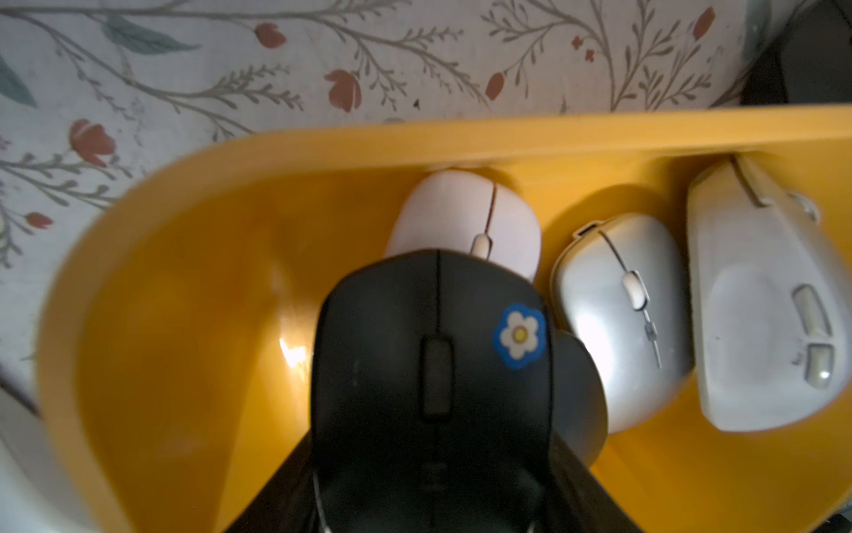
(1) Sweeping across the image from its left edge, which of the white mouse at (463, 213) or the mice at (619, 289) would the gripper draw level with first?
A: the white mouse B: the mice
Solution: A
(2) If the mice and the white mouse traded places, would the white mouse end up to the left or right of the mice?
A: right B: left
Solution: A
